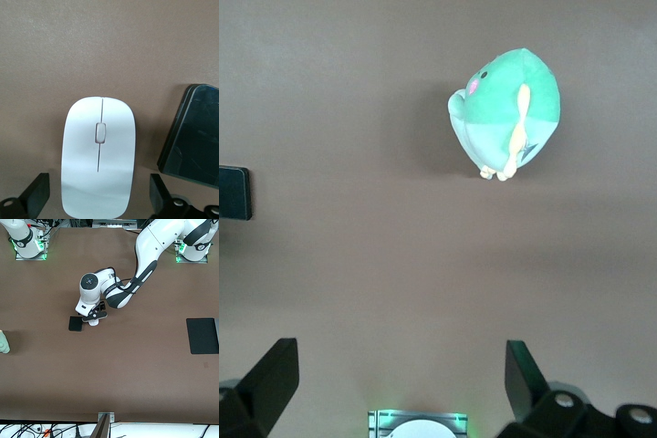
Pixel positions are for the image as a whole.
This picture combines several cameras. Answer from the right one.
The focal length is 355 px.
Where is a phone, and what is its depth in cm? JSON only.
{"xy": [226, 192], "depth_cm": 55.0}
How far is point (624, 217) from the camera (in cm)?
56.4
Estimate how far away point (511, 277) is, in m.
0.598
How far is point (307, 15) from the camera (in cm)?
48.9
